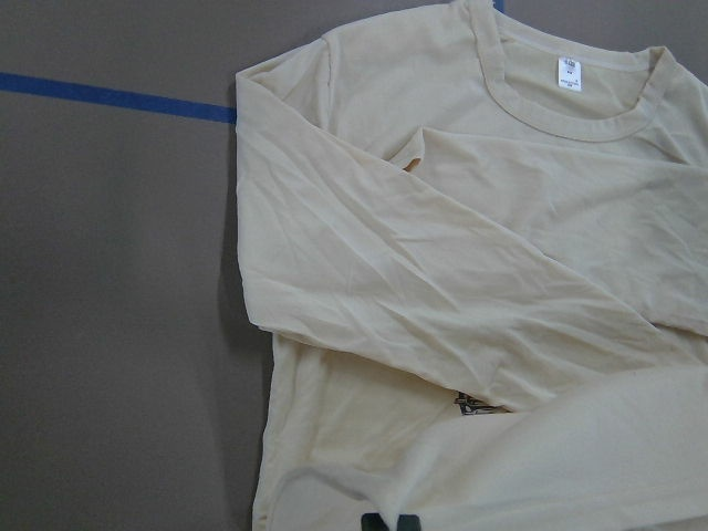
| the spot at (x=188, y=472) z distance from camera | 28 cm |
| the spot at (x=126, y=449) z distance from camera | 27 cm |
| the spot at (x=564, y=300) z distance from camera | 36 cm |
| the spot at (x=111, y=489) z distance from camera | 27 cm |
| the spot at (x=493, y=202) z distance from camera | 35 cm |
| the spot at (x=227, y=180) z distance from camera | 31 cm |
